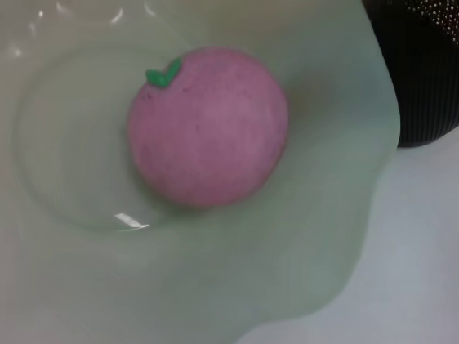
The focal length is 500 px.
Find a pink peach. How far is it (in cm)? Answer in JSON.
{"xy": [208, 122], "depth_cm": 18.2}
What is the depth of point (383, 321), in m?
0.23
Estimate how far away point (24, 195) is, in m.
0.21
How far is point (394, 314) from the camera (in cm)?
23.7
